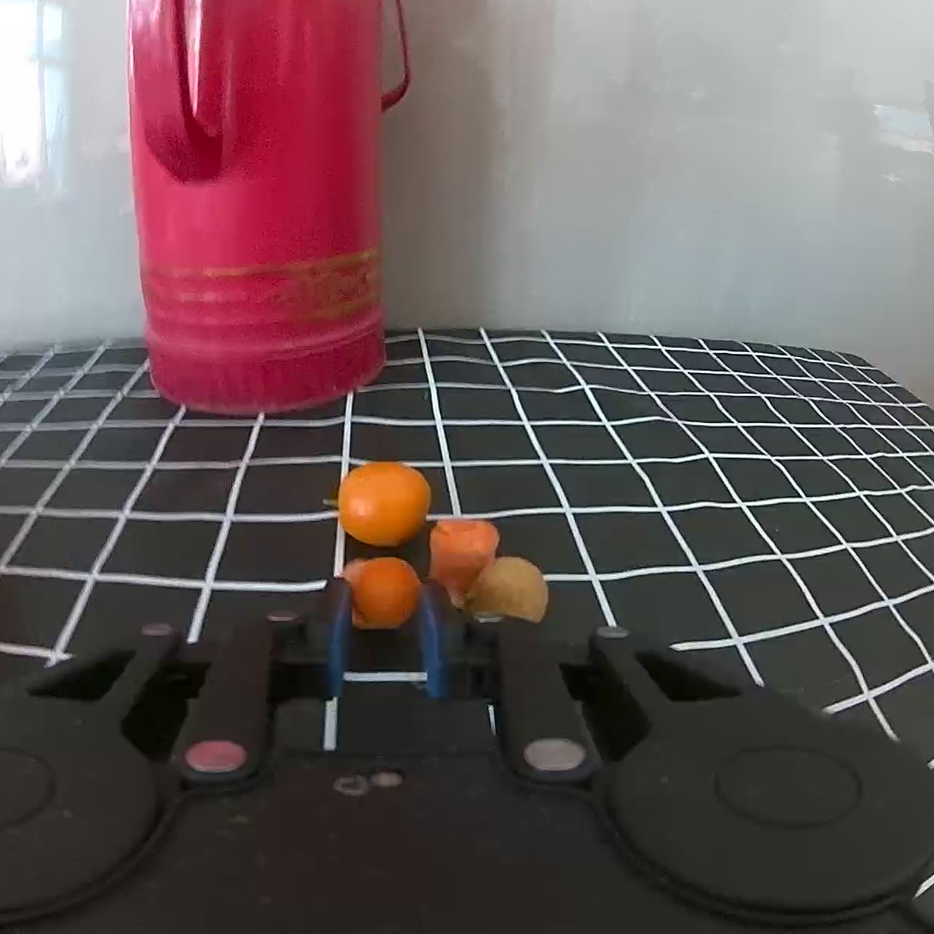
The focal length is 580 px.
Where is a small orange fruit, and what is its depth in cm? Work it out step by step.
Pixel: (385, 586)
Edges: (382, 557), (382, 629)
Size in the image = 629 - 557 = 72 px
Real size ~ 1.9 cm
Depth = focal length * real size / size in the image = 580 * 1.9 / 72 = 15.3 cm
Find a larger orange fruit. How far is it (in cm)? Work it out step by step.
Pixel: (385, 502)
Edges: (337, 504), (430, 504)
Size in the image = 430 - 337 = 93 px
Real size ~ 3.3 cm
Depth = focal length * real size / size in the image = 580 * 3.3 / 93 = 20.6 cm
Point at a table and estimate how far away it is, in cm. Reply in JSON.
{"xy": [670, 433], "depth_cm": 28.4}
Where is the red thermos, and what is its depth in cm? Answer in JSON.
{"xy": [257, 180], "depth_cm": 24.1}
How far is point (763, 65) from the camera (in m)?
0.319
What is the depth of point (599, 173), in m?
0.373
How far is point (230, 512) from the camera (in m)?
0.222
